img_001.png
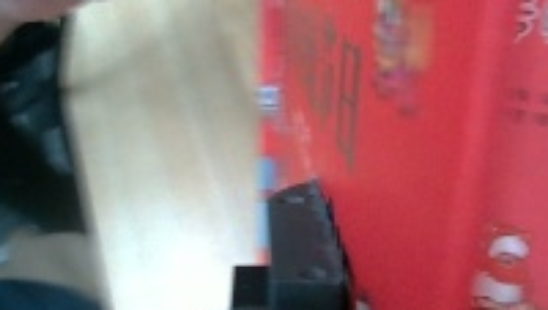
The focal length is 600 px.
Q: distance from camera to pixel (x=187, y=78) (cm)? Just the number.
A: 37.0
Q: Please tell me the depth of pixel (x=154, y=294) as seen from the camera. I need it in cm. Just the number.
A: 31.3
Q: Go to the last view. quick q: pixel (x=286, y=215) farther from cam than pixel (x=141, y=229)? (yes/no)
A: no
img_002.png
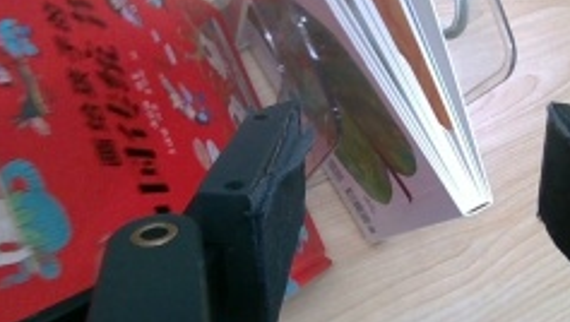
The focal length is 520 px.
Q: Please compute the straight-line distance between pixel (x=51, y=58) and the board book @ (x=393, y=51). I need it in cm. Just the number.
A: 12.3
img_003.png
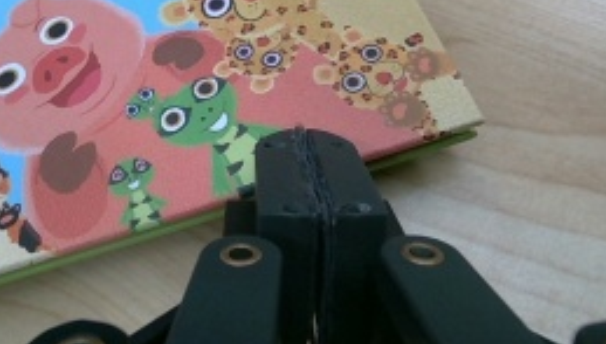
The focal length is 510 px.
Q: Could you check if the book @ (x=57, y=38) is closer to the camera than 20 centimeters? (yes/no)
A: yes
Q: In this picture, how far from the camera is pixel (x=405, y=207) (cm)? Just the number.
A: 12.6
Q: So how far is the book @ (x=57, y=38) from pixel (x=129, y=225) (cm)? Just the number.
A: 6.5
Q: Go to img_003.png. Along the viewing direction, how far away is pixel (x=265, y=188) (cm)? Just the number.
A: 7.9
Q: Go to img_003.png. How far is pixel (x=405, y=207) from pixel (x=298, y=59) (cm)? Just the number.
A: 4.4
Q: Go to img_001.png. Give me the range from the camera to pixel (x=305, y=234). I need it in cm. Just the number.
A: 9.2
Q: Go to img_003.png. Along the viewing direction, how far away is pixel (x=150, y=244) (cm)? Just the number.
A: 12.8
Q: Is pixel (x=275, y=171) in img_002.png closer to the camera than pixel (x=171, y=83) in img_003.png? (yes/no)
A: yes
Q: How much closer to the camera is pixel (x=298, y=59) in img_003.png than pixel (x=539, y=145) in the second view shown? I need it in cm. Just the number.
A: 24.7
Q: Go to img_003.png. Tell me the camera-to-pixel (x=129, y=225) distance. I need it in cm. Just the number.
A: 9.8
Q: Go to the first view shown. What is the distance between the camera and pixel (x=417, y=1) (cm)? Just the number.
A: 6.0
